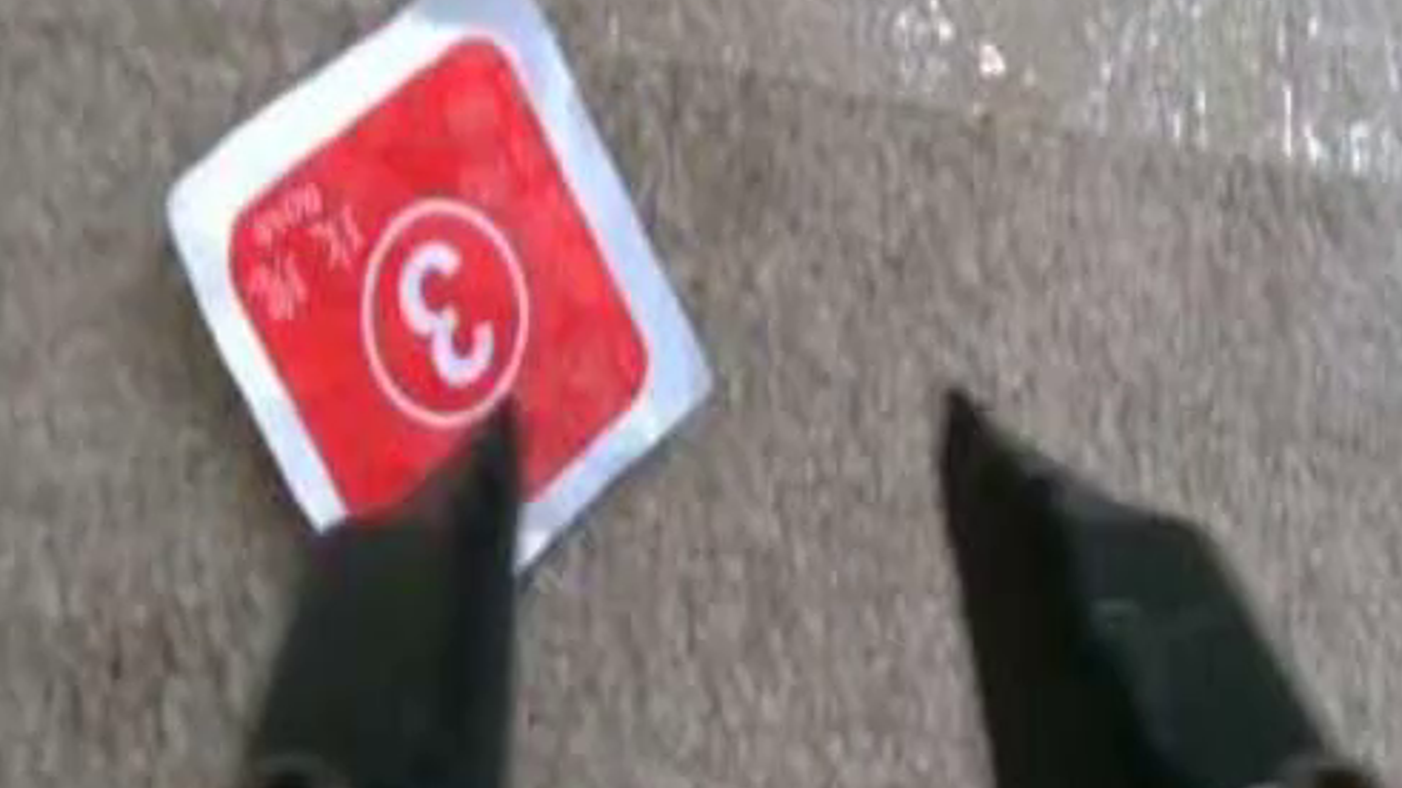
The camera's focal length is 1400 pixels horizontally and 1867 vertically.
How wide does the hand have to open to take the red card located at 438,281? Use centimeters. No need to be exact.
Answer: 6 centimeters
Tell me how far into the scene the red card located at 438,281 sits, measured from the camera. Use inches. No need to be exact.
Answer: 7 inches
